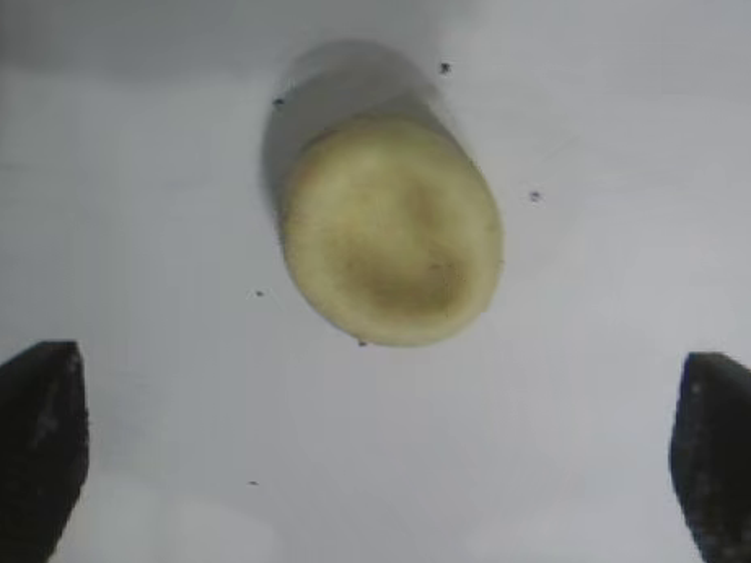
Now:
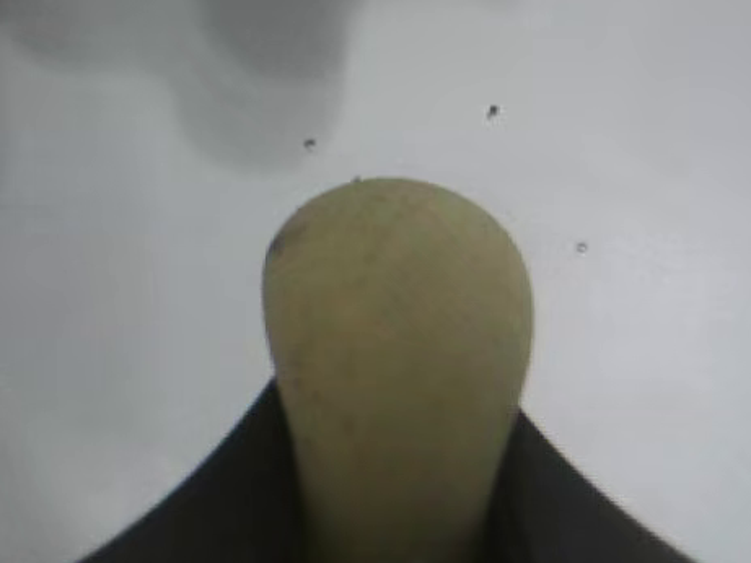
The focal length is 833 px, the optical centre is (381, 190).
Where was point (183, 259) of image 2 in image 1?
[146, 210]
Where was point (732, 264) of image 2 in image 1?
[653, 198]
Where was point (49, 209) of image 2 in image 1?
[22, 166]
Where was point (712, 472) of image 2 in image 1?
[651, 404]
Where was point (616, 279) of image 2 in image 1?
[547, 215]
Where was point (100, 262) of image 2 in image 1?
[69, 216]
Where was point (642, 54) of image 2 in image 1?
[556, 1]
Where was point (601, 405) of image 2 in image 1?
[542, 340]
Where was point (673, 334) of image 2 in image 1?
[604, 267]
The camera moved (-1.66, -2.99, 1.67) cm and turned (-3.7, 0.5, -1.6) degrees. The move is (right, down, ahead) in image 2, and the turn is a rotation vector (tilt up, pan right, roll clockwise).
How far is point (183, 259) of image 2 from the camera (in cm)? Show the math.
Match in image 1: (146, 210)
Lens distortion: small
Without the rotation = (146, 210) rotated by (3.7, -0.5, 1.6) degrees = (138, 149)
Shift in y = 149 - 259 = -110 px
Pixels from centre = 149 - 190 = -41 px
Depth = (focal length * move down - pixels from centre * move ahead) / shift = (833 * (-2.99) - (-41) * 1.67) / (-110) = (-2490.67 - (-68.47)) / (-110) = -2422.2 / (-110) = 22.0 cm
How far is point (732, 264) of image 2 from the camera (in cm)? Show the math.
Match in image 1: (653, 198)
Lens distortion: small
Without the rotation = (653, 198) rotated by (3.7, -0.5, 1.6) degrees = (646, 152)
Shift in y = 152 - 264 = -112 px
Pixels from centre = 152 - 190 = -38 px
Depth = (focal length * move down - pixels from centre * move ahead) / shift = (833 * (-2.99) - (-38) * 1.67) / (-112) = (-2490.67 - (-63.46)) / (-112) = -2427.21 / (-112) = 21.7 cm
